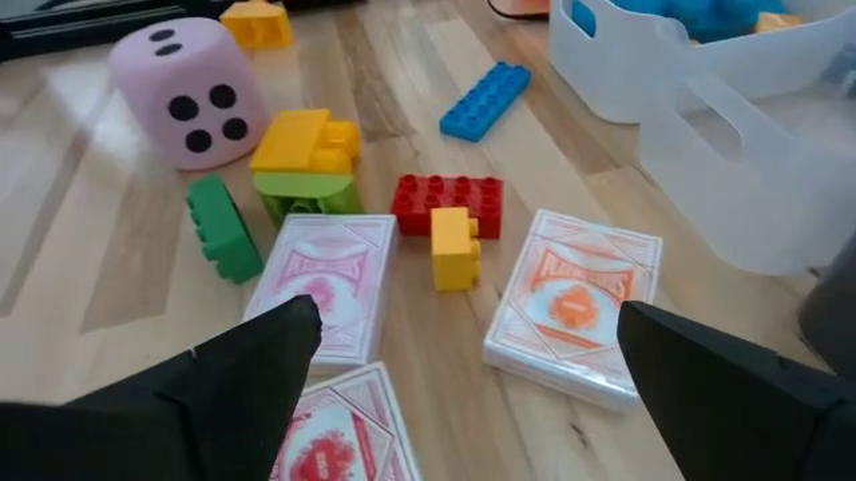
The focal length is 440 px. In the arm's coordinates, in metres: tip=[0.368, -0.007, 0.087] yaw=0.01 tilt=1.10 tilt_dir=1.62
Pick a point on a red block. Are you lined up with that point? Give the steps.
Red block: pixel (423, 193)
Where the gripper would land if lowered straight down: (474, 447)
Error right in the picture ≈ -0.021 m
Error up in the picture ≈ 0.137 m
Picture right, in the arm's axes = (cos(yaw), sin(yaw)) = (cos(0.01), sin(0.01)) = (1.000, 0.010)
Picture up, in the arm's axes = (-sin(yaw), cos(yaw)) = (-0.010, 1.000)
Move = error right × picture right + error up × picture up = -0.021 × (1.000, 0.010) + 0.137 × (-0.010, 1.000) = (-0.022, 0.137) m
Goal = tip + move = (0.368, -0.007) + (-0.022, 0.137) = (0.346, 0.130) m
Length of the move = √((-0.022)² + 0.137²) = 0.139 m
Lined up (within 0.02 m)? 0.139 ≥ 0.02, so no
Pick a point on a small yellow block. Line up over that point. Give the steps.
Small yellow block: pixel (456, 249)
Where the gripper would land if lowered straight down: (474, 447)
Error right in the picture ≈ -0.003 m
Error up in the picture ≈ 0.081 m
Picture right, in the arm's axes = (cos(yaw), sin(yaw)) = (cos(0.01), sin(0.01)) = (1.000, 0.010)
Picture up, in the arm's axes = (-sin(yaw), cos(yaw)) = (-0.010, 1.000)
Move = error right × picture right + error up × picture up = -0.003 × (1.000, 0.010) + 0.081 × (-0.010, 1.000) = (-0.004, 0.081) m
Goal = tip + move = (0.368, -0.007) + (-0.004, 0.081) = (0.364, 0.074) m
Length of the move = √((-0.004)² + 0.081²) = 0.081 m
Lined up before moving (within 0.02 m)? 0.081 ≥ 0.02, so no
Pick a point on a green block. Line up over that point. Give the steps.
Green block: pixel (230, 249)
Where the gripper would land if lowered straight down: (474, 447)
Error right in the picture ≈ -0.123 m
Error up in the picture ≈ 0.093 m
Picture right, in the arm's axes = (cos(yaw), sin(yaw)) = (cos(0.01), sin(0.01)) = (1.000, 0.010)
Picture up, in the arm's axes = (-sin(yaw), cos(yaw)) = (-0.010, 1.000)
Move = error right × picture right + error up × picture up = -0.123 × (1.000, 0.010) + 0.093 × (-0.010, 1.000) = (-0.124, 0.092) m
Goal = tip + move = (0.368, -0.007) + (-0.124, 0.092) = (0.244, 0.085) m
Length of the move = √((-0.124)² + 0.092²) = 0.154 m
Lined up before moving (within 0.02 m)? 0.154 ≥ 0.02, so no
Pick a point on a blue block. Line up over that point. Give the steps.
Blue block: pixel (468, 120)
Where the gripper would land if lowered straight down: (474, 447)
Error right in the picture ≈ 0.011 m
Error up in the picture ≈ 0.217 m
Picture right, in the arm's axes = (cos(yaw), sin(yaw)) = (cos(0.01), sin(0.01)) = (1.000, 0.010)
Picture up, in the arm's axes = (-sin(yaw), cos(yaw)) = (-0.010, 1.000)
Move = error right × picture right + error up × picture up = 0.011 × (1.000, 0.010) + 0.217 × (-0.010, 1.000) = (0.009, 0.217) m
Goal = tip + move = (0.368, -0.007) + (0.009, 0.217) = (0.377, 0.210) m
Length of the move = √(0.009² + 0.217²) = 0.217 m
Lined up before moving (within 0.02 m)? 0.217 ≥ 0.02, so no
